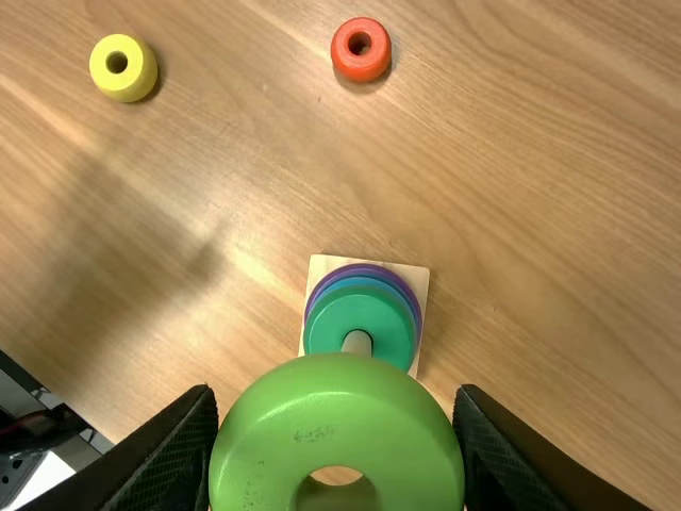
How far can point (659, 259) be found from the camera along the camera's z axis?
0.945 ft

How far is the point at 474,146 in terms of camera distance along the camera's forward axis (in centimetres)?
30.0

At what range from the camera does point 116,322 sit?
32.5 centimetres

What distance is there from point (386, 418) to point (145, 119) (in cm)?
32.5

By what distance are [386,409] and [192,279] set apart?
27.0 cm

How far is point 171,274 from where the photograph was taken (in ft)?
1.053

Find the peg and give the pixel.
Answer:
(359,343)

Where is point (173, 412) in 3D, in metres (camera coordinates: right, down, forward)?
(-0.030, 0.029, 0.077)

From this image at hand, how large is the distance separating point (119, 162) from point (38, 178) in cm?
7.1

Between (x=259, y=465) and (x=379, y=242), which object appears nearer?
(x=259, y=465)

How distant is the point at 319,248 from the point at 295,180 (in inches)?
2.16

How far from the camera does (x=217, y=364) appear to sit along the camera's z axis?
31.7 cm

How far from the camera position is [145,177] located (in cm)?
32.4

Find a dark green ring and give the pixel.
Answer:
(328, 323)

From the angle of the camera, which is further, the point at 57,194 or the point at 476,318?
the point at 57,194

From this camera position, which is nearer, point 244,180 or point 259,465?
point 259,465

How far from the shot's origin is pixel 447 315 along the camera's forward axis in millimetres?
301

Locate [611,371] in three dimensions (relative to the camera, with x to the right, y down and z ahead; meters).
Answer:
(0.198, 0.081, 0.291)

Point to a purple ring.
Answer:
[400,282]

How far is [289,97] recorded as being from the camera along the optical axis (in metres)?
0.313
